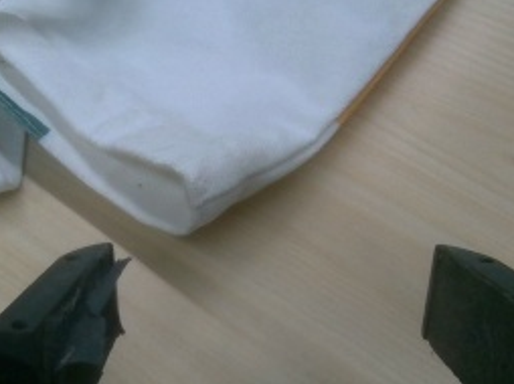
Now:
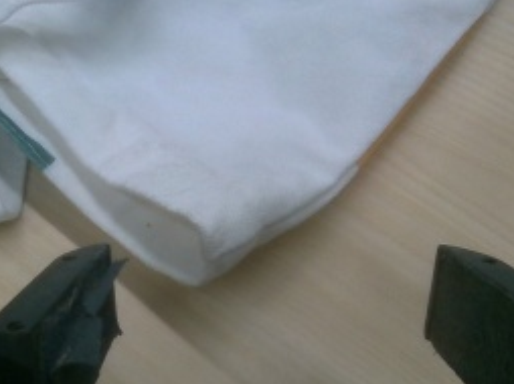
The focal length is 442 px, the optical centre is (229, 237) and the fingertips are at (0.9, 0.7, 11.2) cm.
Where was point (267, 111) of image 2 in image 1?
[248, 77]
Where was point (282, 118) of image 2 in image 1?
[263, 83]
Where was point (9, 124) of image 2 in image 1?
[5, 99]
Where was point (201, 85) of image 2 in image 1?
[185, 58]
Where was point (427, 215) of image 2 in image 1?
[411, 169]
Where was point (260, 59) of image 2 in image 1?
[240, 30]
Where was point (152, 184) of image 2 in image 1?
[139, 143]
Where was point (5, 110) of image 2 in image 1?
[0, 87]
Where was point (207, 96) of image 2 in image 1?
[190, 67]
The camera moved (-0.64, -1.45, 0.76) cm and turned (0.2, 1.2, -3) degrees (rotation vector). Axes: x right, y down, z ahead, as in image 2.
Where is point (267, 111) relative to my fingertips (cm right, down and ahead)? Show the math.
In image 1: (248, 77)
Lens distortion: small
Without the rotation = (248, 77) rotated by (-0.2, -1.2, 3) degrees = (247, 80)
Disparity in y = 80 - 111 = -31 px
Pixels from centre = 80 - 237 = -157 px
Depth = (focal length * move down - pixels from centre * move ahead) / disparity = (442 * (-1.45) - (-157) * 0.76) / (-31) = (-640.9 - (-119.32)) / (-31) = -521.58 / (-31) = 16.8 cm
Right of the camera = (x - centre x) * depth / focal length = (267 - 229) * 16.8 / 442 = 1.4 cm
Down from the camera = (y - centre y) * depth / focal length = (111 - 237) * 16.8 / 442 = -4.8 cm
From the fingertips = (right, down, depth) - fingertips = (1.4, -4.8, 16.8) - (0.9, 0.7, 11.2) = (0.5, -5.5, 5.6) cm
Would the fingertips close on that exact spot? no
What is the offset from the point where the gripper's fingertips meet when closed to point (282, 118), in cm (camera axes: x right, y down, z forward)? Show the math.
In image 1: (263, 83)
Lens distortion: small
Without the rotation = (263, 83) rotated by (-0.2, -1.2, 3) degrees = (262, 87)
Disparity in y = 87 - 118 = -31 px
Pixels from centre = 87 - 237 = -150 px
Depth = (focal length * move down - pixels from centre * move ahead) / disparity = (442 * (-1.45) - (-150) * 0.76) / (-31) = (-640.9 - (-114)) / (-31) = -526.9 / (-31) = 17.0 cm
Right of the camera = (x - centre x) * depth / focal length = (282 - 229) * 17.0 / 442 = 2.0 cm
Down from the camera = (y - centre y) * depth / focal length = (118 - 237) * 17.0 / 442 = -4.6 cm
From the fingertips = (right, down, depth) - fingertips = (2.0, -4.6, 17.0) - (0.9, 0.7, 11.2) = (1.1, -5.3, 5.8) cm
Would the fingertips close on that exact spot? no
